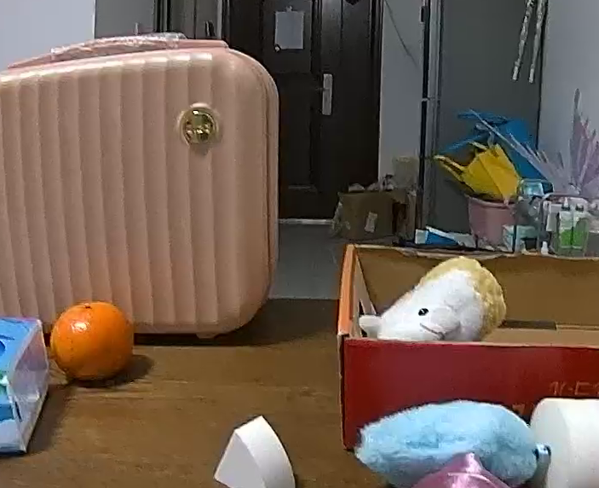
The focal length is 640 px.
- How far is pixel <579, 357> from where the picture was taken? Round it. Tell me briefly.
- Pixel <579, 357> sits about 0.3 m away.
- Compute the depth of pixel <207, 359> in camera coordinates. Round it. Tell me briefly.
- Pixel <207, 359> sits about 0.5 m away.
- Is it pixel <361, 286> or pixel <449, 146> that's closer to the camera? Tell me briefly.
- Pixel <361, 286> is in front.
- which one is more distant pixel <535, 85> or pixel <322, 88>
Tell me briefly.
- Pixel <322, 88>, it's more distant.
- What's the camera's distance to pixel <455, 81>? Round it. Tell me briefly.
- I'd estimate 2.9 m.
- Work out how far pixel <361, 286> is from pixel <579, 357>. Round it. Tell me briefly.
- Approximately 0.2 m.
